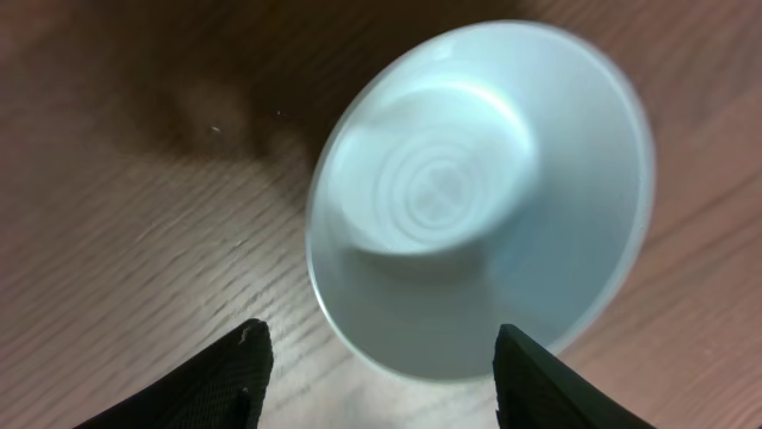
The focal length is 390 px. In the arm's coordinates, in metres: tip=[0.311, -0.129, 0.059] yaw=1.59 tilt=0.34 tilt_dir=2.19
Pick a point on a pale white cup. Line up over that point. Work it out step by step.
Pale white cup: at (482, 190)
Where the gripper would land: (336, 270)
Gap right in the picture ≈ 0.065 m
Gap up in the picture ≈ 0.027 m
Picture right, in the arm's axes = (cos(yaw), sin(yaw)) = (cos(1.59), sin(1.59)) = (-0.019, 1.000)
Picture up, in the arm's axes = (-sin(yaw), cos(yaw)) = (-1.000, -0.019)
Move = gap right * picture right + gap up * picture up = 0.065 * (-0.019, 1.000) + 0.027 * (-1.000, -0.019) = (-0.028, 0.064) m
Goal = tip + move = (0.311, -0.129) + (-0.028, 0.064) = (0.283, -0.065) m
Length of the move = sqrt((-0.028)^2 + 0.064^2) = 0.070 m
Lined up before the move (within 0.02 m)? 0.070 >= 0.02, so no
